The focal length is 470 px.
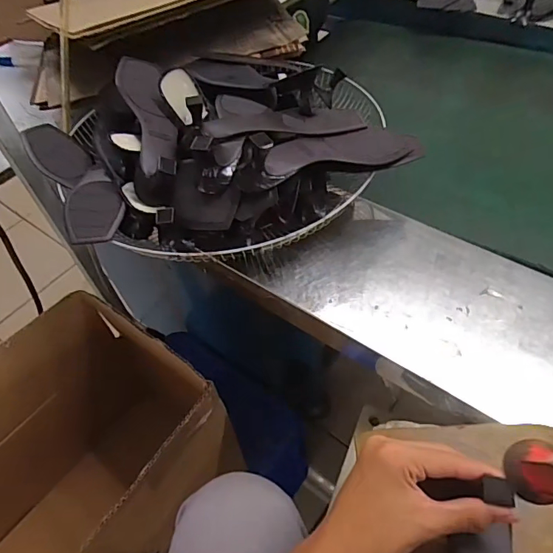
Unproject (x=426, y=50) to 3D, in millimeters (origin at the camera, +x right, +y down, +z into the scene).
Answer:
(299, -451, 934)

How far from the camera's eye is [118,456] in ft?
3.072

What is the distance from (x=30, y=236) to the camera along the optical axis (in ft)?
4.944

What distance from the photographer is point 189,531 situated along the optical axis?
1.465ft

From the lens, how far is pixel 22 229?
58.69 inches

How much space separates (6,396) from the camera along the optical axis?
74.4 centimetres

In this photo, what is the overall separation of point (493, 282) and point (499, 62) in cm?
58.5

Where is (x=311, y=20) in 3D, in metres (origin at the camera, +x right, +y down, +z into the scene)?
(0.073, -0.535, 0.981)

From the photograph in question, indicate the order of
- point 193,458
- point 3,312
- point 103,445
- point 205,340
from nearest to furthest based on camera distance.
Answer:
point 193,458, point 103,445, point 205,340, point 3,312

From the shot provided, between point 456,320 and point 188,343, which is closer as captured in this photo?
point 456,320

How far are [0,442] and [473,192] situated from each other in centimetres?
83.5

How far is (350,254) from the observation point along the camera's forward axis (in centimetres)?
58.2

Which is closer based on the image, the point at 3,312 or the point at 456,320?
the point at 456,320

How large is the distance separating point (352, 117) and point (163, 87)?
233 mm

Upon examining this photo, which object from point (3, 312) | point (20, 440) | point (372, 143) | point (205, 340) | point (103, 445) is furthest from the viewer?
point (3, 312)

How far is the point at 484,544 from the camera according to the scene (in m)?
0.345

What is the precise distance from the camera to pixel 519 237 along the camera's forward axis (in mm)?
612

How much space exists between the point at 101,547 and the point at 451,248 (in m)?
0.548

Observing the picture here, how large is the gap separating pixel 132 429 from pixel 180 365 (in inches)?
14.34

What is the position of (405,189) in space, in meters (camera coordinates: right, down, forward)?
(0.192, -0.129, 0.698)

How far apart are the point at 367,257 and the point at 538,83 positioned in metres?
0.556

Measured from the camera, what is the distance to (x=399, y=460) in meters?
0.325

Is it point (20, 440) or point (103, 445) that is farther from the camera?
point (103, 445)
